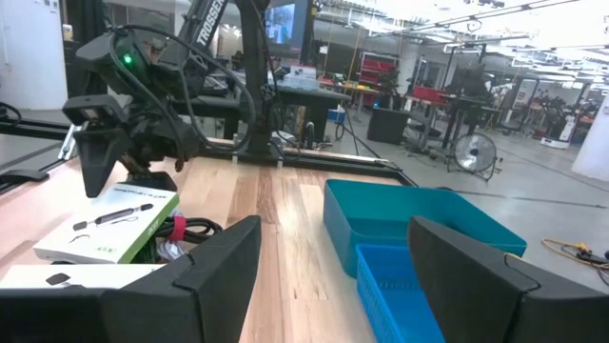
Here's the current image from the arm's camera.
<question>Does the blue basket at (396, 327) lie left or right of the jaws?</question>
<answer>right</answer>
<question>Looking down the gripper's axis, how far ahead of the tips is the blue basket at (396, 327)?</question>
<answer>9.9 cm</answer>
<question>Teleop check: in the wrist view, should I jog up or down to line up with the blue basket at (396, 327), and how far?</question>
<answer>down: 15.4 cm</answer>
